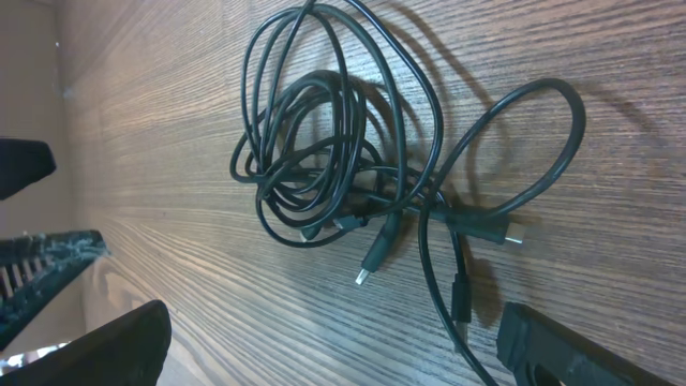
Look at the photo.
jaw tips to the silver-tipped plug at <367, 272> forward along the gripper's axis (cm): 8.3
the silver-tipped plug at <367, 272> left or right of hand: right
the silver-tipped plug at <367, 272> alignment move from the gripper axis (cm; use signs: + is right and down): (1.5, 4.7)
